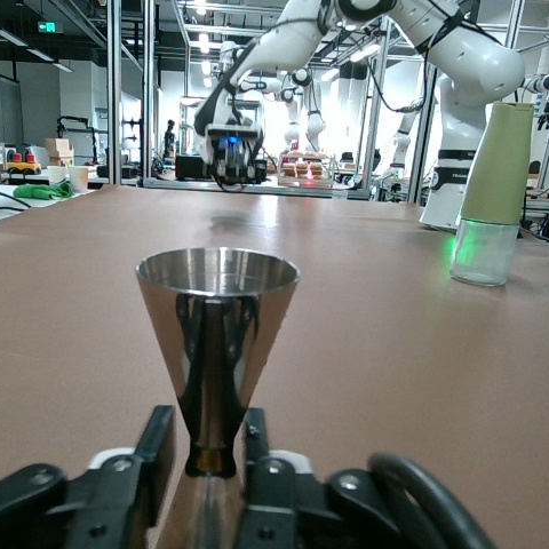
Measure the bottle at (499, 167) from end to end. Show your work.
Actual size ≈ 22.9 cm
Edges: (478, 284), (511, 103)
Apparent size = √((511 - 478)² + (284 - 103)²) = 184 px
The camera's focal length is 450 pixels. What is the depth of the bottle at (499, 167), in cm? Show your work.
Distance from the camera = focal length × actual size / apparent size = 450 × 22.9 / 184 = 56.0 cm
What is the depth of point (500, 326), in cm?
43.7
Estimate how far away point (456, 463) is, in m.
0.231
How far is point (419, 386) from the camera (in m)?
0.311
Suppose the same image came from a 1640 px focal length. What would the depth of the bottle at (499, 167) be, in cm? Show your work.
Distance from the camera = focal length × actual size / apparent size = 1640 × 22.9 / 184 = 204.1 cm
